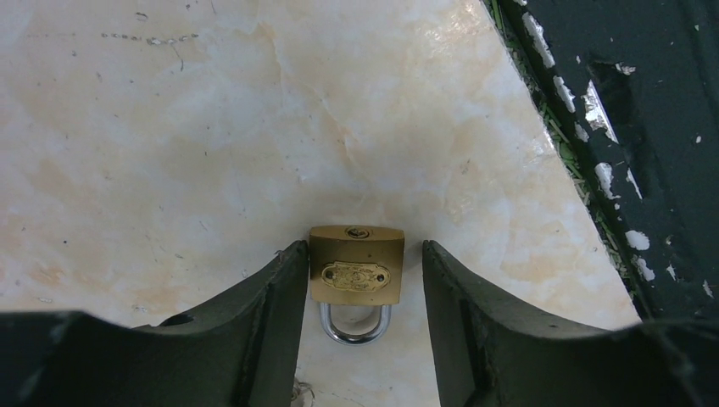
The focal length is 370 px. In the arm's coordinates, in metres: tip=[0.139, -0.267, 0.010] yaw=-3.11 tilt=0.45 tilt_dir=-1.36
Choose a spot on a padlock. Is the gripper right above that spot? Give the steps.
Padlock: pixel (355, 252)
Spot straight below the gripper: (365, 251)
Error right in the image ≈ -0.004 m
Error up in the image ≈ 0.003 m
Image right, in the arm's axes = (cos(yaw), sin(yaw)) = (cos(-3.11), sin(-3.11)) = (-1.000, -0.032)
Image up, in the arm's axes = (-sin(yaw), cos(yaw)) = (0.032, -1.000)
Move = error right · image right + error up · image up = -0.004 · (-1.000, -0.032) + 0.003 · (0.032, -1.000) = (0.004, -0.003) m
Target = tip + move = (0.139, -0.267) + (0.004, -0.003) = (0.143, -0.270) m
Length of the move = √(0.004² + (-0.003)²) = 0.005 m
Lined up (within 0.02 m)? 0.005 < 0.02, so yes
